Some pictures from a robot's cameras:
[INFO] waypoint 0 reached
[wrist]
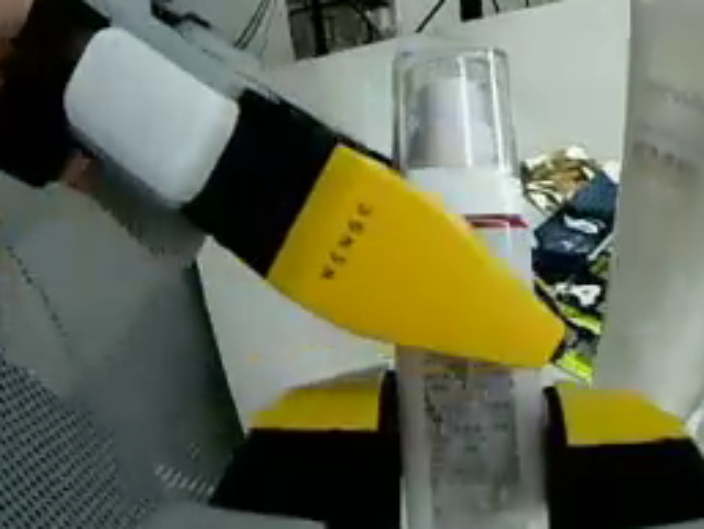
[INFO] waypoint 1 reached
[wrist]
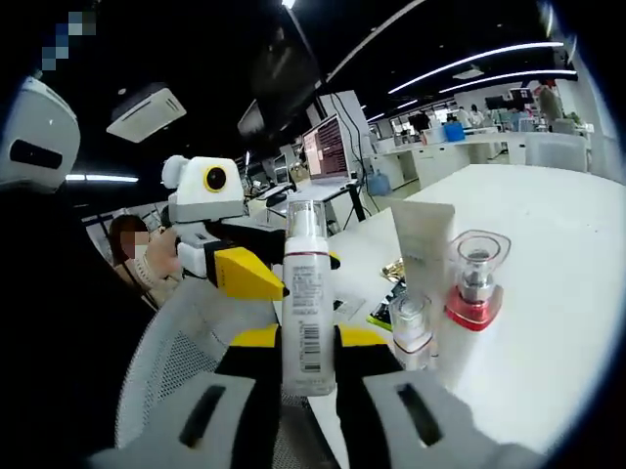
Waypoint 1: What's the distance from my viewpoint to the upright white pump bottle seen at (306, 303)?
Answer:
4.1 in
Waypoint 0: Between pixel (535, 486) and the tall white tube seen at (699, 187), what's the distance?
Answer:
3.3 in
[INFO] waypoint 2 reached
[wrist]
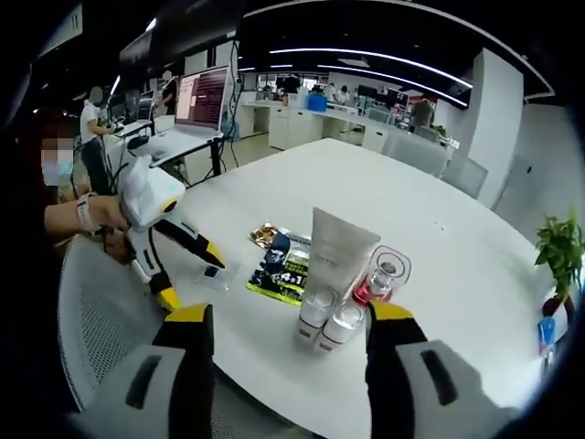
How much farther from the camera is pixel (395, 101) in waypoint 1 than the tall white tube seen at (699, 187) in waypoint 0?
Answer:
172.0 in
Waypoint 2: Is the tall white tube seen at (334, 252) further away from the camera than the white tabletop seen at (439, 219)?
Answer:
No
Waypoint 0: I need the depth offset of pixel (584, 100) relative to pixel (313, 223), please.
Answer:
13.7 in
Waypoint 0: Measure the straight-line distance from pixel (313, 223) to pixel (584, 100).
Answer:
16.6 in
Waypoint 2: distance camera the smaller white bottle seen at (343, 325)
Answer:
5.7 in
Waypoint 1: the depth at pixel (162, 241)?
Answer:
7.7 in
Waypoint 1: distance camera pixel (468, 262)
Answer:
3.7 in
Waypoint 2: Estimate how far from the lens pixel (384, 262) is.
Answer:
5.8 in
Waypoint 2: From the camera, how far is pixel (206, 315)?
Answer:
3.5 in
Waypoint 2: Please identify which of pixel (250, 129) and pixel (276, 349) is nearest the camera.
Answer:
Pixel (276, 349)
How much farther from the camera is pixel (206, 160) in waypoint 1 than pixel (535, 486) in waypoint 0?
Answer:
2.7 in
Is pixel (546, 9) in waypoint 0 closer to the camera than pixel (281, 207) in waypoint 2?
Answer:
No
